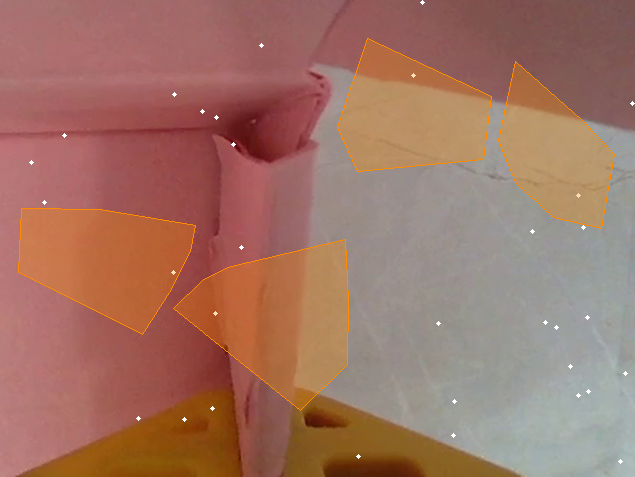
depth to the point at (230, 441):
76 millimeters
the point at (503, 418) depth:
128 millimeters
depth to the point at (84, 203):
98 millimeters
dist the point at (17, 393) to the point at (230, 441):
45 millimeters
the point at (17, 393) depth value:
99 millimeters
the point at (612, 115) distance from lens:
119 millimeters
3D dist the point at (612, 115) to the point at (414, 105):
40 millimeters
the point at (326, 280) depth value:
108 millimeters
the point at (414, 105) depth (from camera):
106 millimeters
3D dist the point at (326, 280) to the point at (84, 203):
42 millimeters
